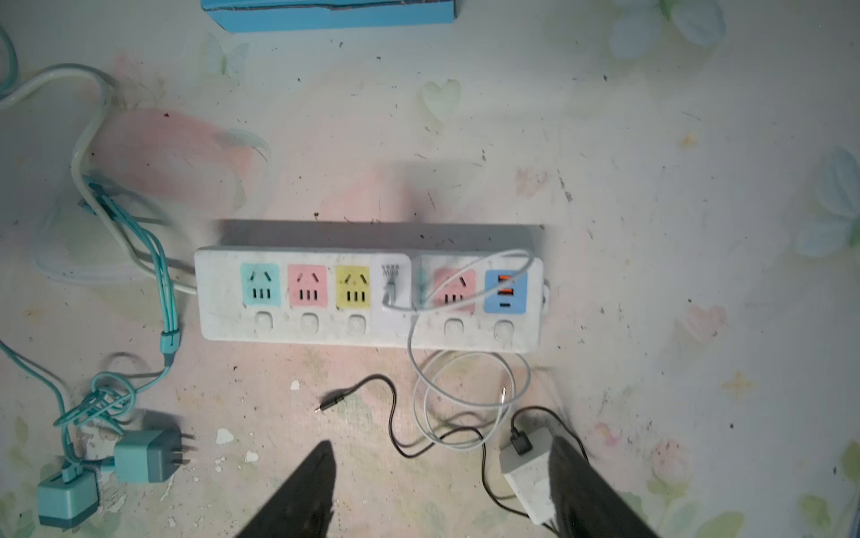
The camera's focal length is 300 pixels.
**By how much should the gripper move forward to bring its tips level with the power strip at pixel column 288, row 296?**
~0.167 meters.

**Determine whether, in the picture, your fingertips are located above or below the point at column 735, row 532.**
Above.

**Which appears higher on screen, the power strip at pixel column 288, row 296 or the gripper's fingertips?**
The power strip at pixel column 288, row 296.

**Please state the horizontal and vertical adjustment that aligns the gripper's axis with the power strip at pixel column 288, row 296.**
Left by 0.130 meters; down by 0.043 meters.

